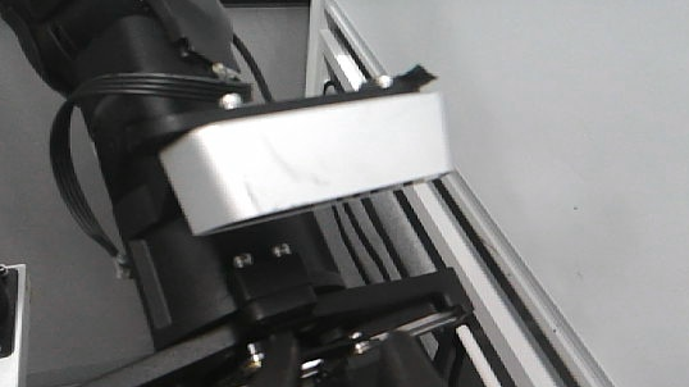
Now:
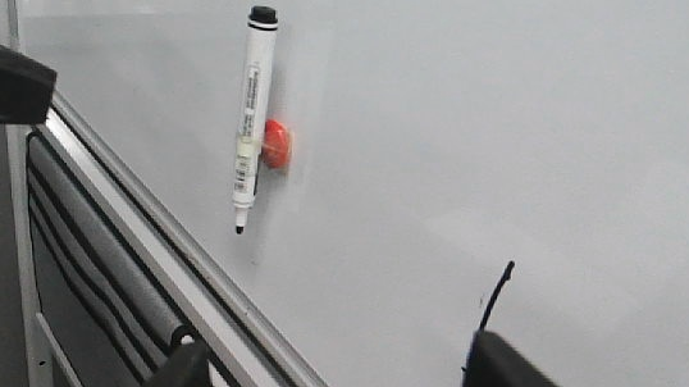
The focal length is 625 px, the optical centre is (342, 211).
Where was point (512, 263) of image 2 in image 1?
out of view
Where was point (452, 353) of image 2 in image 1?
out of view
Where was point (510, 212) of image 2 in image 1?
out of view
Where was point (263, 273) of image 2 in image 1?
[590, 290]
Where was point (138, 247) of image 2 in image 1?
[425, 219]
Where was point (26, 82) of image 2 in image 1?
moved
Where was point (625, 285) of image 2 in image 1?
out of view
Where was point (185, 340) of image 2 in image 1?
[461, 330]
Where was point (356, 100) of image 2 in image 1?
out of view
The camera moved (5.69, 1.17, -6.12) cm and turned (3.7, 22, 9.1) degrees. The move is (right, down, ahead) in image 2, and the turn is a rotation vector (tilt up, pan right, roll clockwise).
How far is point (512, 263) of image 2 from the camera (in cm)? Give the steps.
In image 1: out of view, so can't triangulate
Depth: about 25.6 cm
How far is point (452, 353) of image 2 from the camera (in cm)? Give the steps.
In image 1: out of view, so can't triangulate
Depth: about 29.4 cm
